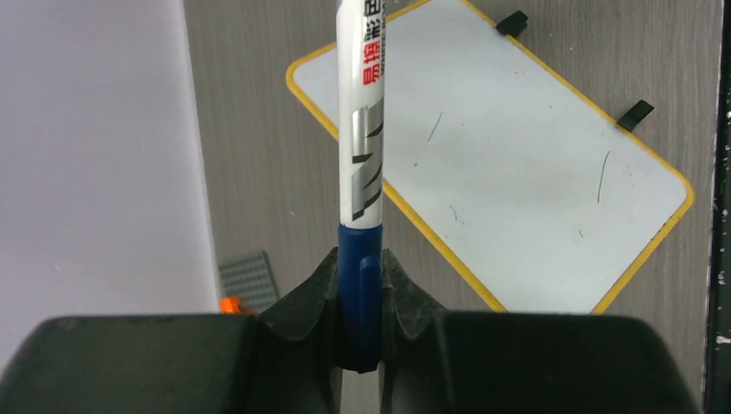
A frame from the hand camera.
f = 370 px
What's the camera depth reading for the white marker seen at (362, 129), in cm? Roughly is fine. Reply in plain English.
Roughly 8 centimetres.
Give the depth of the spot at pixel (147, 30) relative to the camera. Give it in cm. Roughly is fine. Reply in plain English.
I'd estimate 63 centimetres.
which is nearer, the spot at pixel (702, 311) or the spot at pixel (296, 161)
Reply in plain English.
I'd say the spot at pixel (702, 311).
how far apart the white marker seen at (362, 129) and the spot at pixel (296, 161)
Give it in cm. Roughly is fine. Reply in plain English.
50 centimetres or so.
